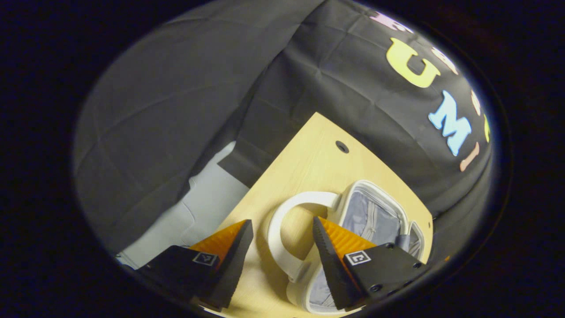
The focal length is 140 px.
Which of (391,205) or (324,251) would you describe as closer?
(324,251)

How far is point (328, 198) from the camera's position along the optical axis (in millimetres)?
252

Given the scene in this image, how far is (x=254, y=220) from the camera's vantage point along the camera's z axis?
0.234 meters

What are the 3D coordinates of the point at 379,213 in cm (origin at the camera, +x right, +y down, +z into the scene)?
(24.0, 14.4, 26.6)

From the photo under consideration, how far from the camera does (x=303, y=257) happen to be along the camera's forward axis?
196 mm

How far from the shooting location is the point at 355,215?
25.1cm

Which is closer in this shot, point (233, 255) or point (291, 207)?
point (233, 255)

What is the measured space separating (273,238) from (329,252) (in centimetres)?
12.4

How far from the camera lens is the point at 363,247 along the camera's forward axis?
0.231ft

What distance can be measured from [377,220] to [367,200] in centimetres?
6.6

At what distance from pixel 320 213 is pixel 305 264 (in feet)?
0.433

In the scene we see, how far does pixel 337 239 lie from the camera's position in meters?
0.091

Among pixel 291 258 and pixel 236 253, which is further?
pixel 291 258

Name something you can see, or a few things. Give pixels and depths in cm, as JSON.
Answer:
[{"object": "handle", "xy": [275, 228], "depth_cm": 18.5}]

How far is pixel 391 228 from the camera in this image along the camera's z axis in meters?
0.248

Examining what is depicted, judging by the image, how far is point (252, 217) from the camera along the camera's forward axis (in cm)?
23.5

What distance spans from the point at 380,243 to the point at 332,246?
0.269 metres

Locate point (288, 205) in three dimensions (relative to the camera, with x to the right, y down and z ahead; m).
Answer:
(0.010, 0.078, 0.217)
